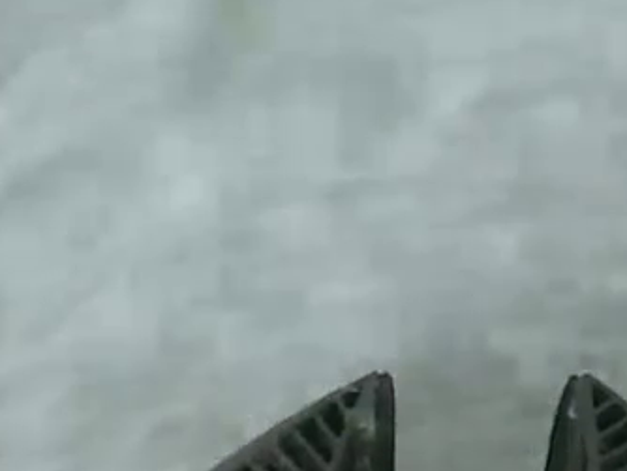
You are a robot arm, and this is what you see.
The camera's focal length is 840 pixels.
> How far away does the spot at (154, 216) sit from the point where this was shot? Answer in inches. Reply in plain English.
Around 6.1 inches.
> Give me the depth of the spot at (434, 201). Answer in inches. Reply in plain English.
About 6.1 inches.
> distance from camera to the spot at (594, 353)? Answer in inches. Reply in plain English.
5.8 inches or so.
> I need the actual distance from the spot at (154, 216) to the spot at (198, 47), not the on-screen one. Answer in inches. Reply in plain English.
Looks like 1.3 inches.
> camera to the spot at (94, 81) distance pls
Answer in inches. Reply in plain English.
Depth: 6.4 inches.
> What's the distance from my viewpoint to the spot at (198, 47)? Answer in inches. Reply in plain English.
The camera is 6.4 inches from the spot at (198, 47).
